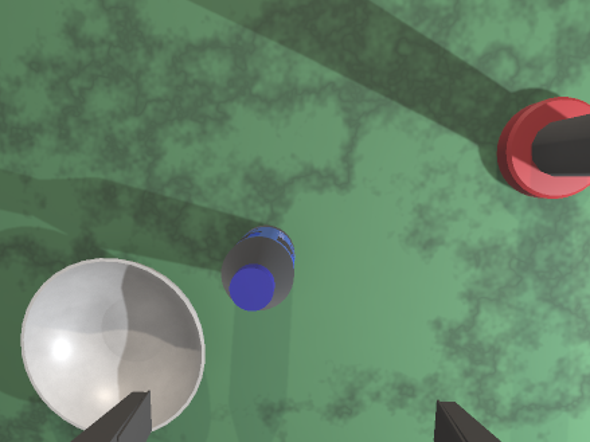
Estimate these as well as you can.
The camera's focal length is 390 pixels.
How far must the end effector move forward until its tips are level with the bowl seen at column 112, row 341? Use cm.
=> About 26.0 cm along the axis.
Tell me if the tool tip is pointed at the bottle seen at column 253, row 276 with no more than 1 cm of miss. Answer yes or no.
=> no
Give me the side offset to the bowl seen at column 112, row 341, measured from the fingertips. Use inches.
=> 7.5 in to the left, roughly.
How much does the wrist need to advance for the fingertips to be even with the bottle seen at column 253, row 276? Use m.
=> Estimated 0.132 m.
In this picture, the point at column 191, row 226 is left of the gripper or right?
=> For the point at column 191, row 226, it's left.
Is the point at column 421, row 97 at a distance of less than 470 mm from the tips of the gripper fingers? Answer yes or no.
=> yes
